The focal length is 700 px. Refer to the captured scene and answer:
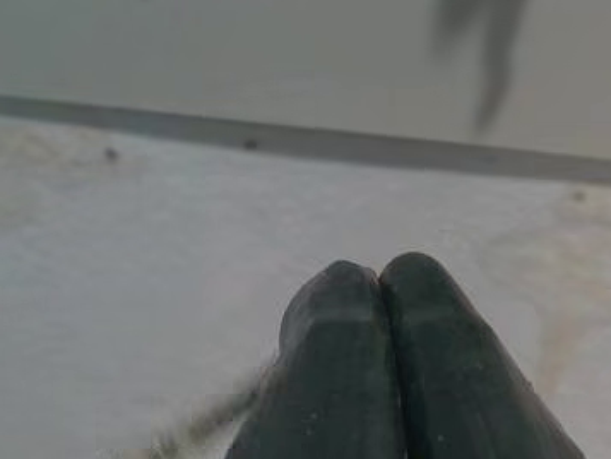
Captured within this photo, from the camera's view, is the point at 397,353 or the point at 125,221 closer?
the point at 397,353

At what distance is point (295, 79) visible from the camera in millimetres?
255

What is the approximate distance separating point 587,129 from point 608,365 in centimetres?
10.6

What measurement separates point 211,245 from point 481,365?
0.230m

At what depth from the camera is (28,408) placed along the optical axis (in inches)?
13.39

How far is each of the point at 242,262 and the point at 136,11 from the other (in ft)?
0.350

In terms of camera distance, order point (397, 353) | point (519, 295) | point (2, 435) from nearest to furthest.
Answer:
point (397, 353)
point (519, 295)
point (2, 435)

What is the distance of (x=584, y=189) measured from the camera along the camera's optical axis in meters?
0.262

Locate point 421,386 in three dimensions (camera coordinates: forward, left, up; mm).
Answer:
(68, -11, -15)

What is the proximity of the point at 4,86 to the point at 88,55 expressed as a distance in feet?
0.126

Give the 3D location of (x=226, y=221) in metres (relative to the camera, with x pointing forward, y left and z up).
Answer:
(0.286, 0.032, 0.003)

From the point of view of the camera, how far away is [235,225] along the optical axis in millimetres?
286

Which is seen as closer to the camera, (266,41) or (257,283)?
(266,41)

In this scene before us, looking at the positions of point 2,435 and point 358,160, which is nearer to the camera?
point 358,160

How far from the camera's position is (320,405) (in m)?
0.064

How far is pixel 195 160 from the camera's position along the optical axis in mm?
277

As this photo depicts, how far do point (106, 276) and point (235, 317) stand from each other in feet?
0.193

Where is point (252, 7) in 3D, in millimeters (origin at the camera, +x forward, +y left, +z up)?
(247, 19, 78)

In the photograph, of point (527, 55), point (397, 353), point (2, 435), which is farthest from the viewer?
point (2, 435)

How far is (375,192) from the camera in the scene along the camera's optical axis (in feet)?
0.893

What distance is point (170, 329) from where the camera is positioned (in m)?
0.311

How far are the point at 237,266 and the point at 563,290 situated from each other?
135mm

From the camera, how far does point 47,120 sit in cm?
27.8
